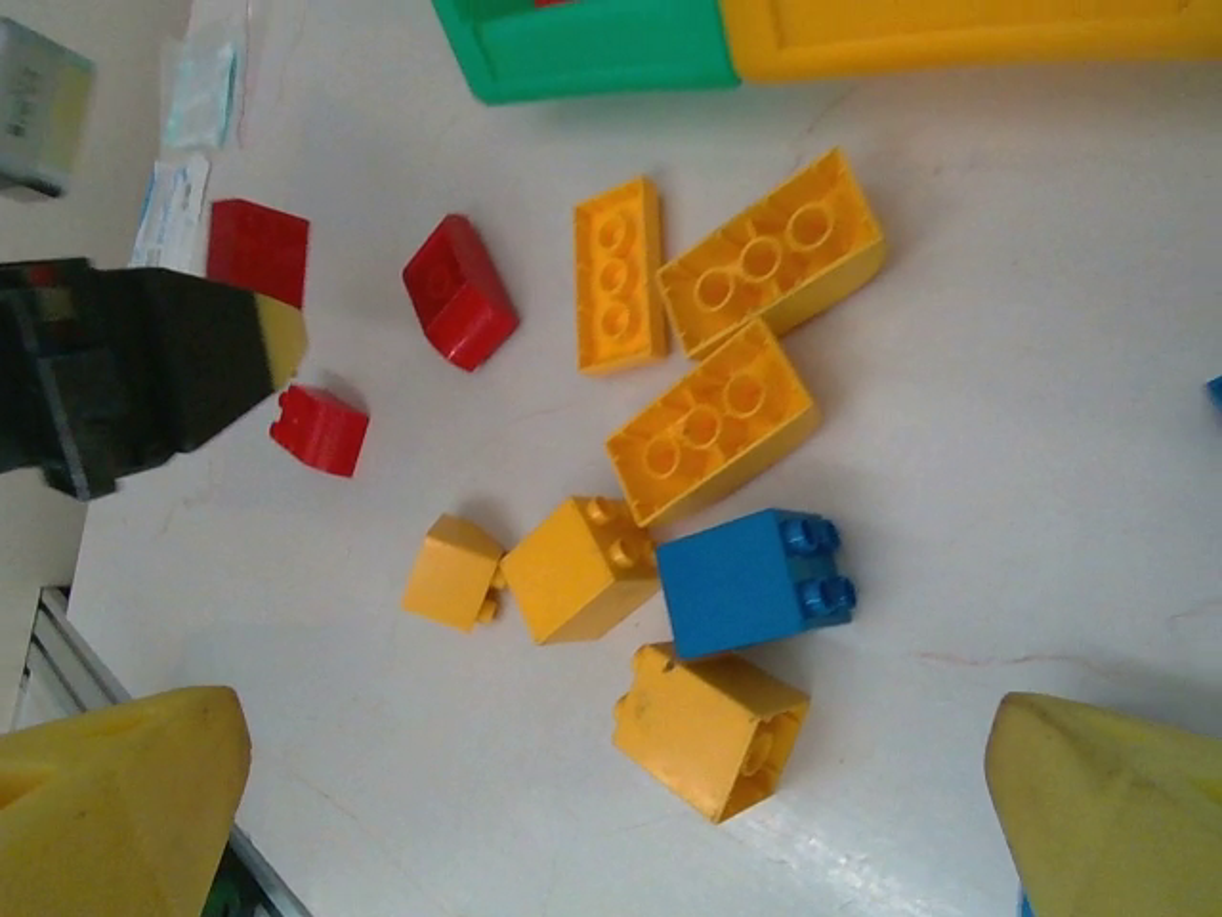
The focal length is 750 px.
Q1. A caption banner slides in from one edge of the photo. From which edge, bottom or top, must it come to cover the small orange-yellow lego @ (455, 581) before the yellow brick @ (711, 726)?
A1. Top.

Q2. To move the small orange-yellow lego @ (455, 581) onto the spot of the blue lego @ (749, 581) by the shortest path, which way does it go in the image, left or right?
A2. Right.

